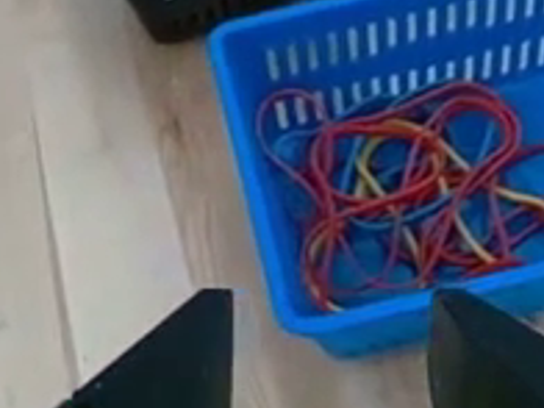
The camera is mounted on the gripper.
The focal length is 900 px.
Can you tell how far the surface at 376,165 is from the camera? Depth: 31.8 centimetres.
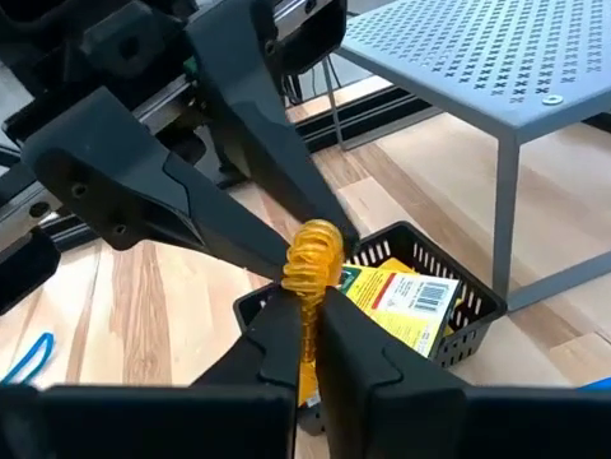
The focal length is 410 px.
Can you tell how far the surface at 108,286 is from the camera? Depth: 46.0 centimetres.
